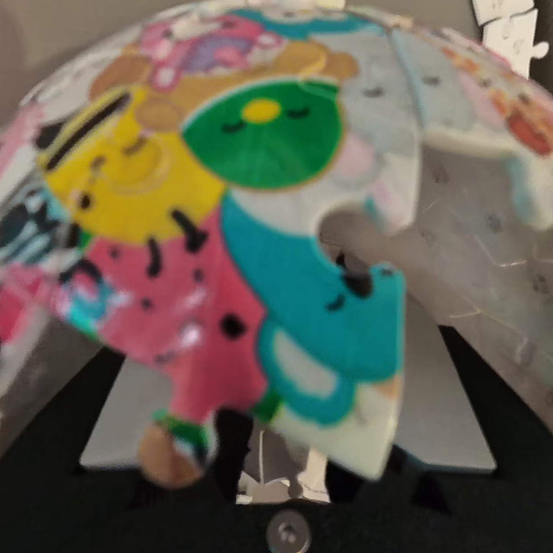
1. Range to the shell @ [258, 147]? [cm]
3.8 cm
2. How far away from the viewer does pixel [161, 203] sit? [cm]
3.9 cm
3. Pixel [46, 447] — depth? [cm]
6.5 cm
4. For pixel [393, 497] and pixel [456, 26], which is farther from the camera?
Pixel [456, 26]
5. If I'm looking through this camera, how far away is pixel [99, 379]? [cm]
7.8 cm
